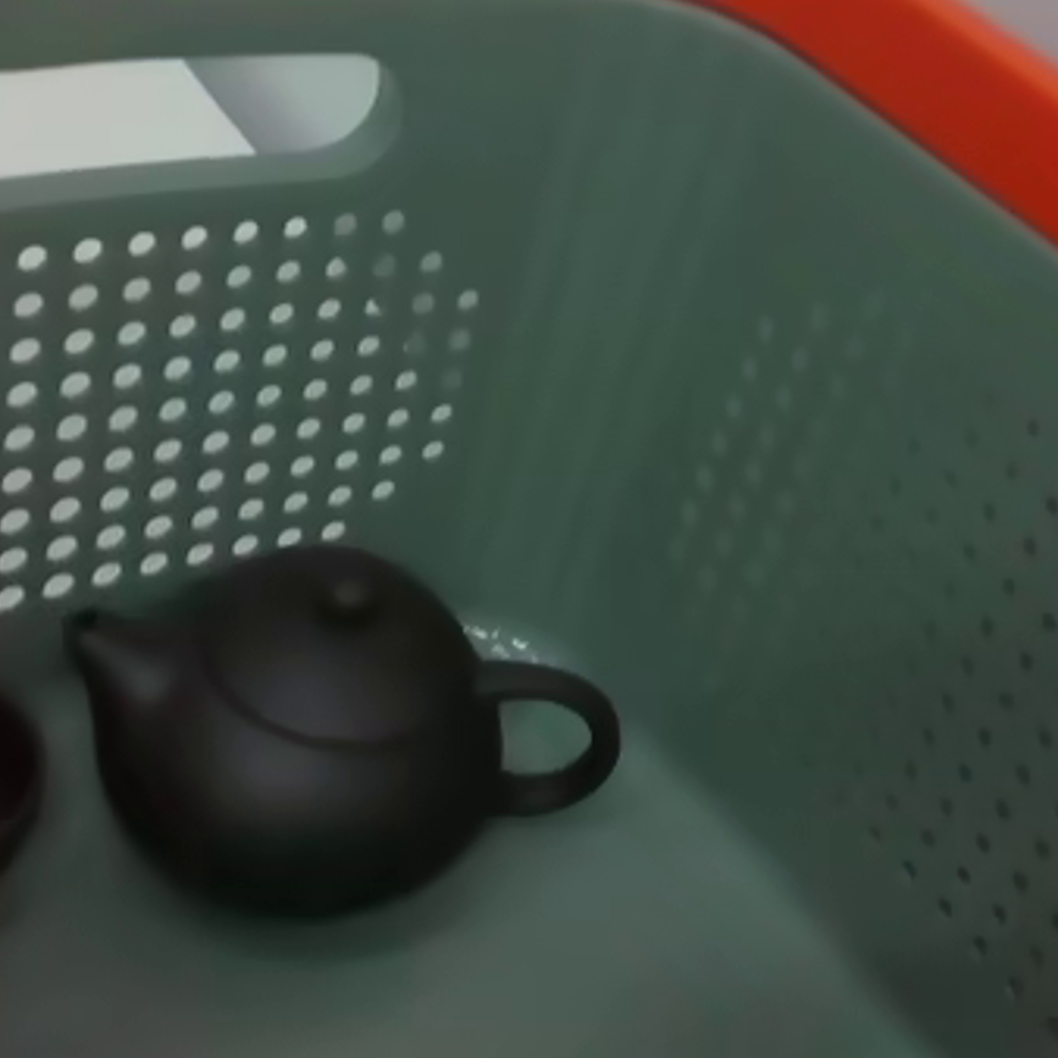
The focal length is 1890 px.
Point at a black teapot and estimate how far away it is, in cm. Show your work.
Location: (302, 712)
Endpoints: (106, 792), (532, 665)
Apparent size = √((532 − 106)² + (792 − 665)²) = 445 px
Physical size ≈ 8.9 cm
Depth = focal length × physical size / apparent size = 1890 × 8.9 / 445 = 37.8 cm
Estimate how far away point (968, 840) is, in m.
0.38
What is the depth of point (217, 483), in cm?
39.3
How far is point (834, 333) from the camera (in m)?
0.39
